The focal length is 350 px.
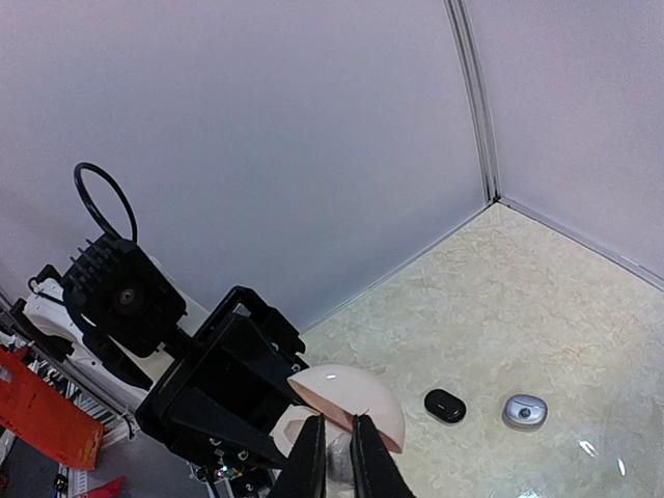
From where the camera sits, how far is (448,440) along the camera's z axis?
0.431 meters

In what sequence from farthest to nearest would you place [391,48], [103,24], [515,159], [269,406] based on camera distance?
[515,159] → [391,48] → [103,24] → [269,406]

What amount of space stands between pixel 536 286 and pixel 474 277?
0.124 metres

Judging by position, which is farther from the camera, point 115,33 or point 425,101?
point 425,101

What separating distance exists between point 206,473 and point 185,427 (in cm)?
49.1

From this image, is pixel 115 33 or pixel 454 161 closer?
pixel 115 33

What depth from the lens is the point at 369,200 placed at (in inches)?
27.33

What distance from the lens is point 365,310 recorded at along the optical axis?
2.250 ft

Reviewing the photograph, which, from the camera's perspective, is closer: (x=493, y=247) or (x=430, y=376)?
(x=430, y=376)

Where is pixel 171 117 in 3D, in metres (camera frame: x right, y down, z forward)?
(-0.246, -0.198, 0.476)

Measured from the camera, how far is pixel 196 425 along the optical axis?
138 millimetres

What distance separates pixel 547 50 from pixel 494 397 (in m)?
0.576

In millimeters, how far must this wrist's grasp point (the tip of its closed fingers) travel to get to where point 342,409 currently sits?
10

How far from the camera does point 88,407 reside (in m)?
0.700

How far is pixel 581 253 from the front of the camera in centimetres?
57.6

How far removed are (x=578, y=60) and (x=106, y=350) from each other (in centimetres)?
73.3

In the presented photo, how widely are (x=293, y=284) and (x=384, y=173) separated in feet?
0.932

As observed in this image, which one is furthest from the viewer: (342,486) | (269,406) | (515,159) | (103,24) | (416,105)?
(515,159)

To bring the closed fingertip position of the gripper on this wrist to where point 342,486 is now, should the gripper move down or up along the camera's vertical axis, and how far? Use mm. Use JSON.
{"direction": "down", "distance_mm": 24}

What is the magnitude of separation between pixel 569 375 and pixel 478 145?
0.544m

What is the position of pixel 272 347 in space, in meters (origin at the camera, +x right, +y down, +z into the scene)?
(-0.029, 0.048, 0.165)

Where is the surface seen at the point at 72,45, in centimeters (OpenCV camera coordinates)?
(-38.0, -29.4, 35.7)

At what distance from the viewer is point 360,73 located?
57.5cm

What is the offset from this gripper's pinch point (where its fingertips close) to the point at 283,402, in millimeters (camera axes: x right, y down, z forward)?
(-30, 36, 97)

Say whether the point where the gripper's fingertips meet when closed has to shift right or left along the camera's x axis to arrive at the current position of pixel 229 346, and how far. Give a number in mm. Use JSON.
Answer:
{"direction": "left", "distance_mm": 52}

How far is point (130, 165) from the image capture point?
47.6 centimetres

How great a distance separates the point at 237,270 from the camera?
0.631 metres
